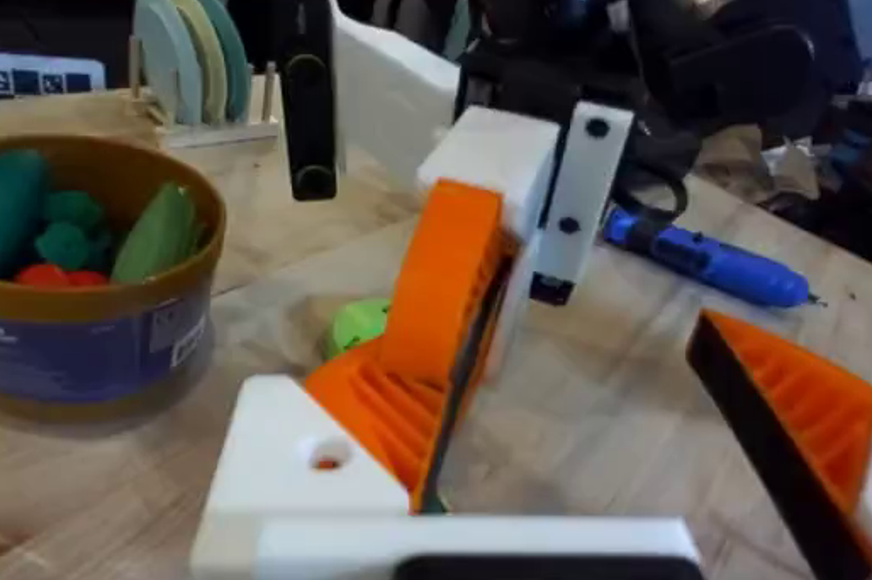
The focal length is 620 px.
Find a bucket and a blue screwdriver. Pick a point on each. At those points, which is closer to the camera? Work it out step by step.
Bucket: pixel (77, 345), depth ≈ 27.1 cm
Blue screwdriver: pixel (709, 260), depth ≈ 62.3 cm
Depths: 27.1 < 62.3
Closer to the camera: bucket
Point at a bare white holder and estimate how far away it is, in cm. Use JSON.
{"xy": [178, 136], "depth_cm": 57.2}
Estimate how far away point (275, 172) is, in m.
0.588
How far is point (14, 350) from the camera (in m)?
0.269
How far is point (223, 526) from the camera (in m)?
0.094
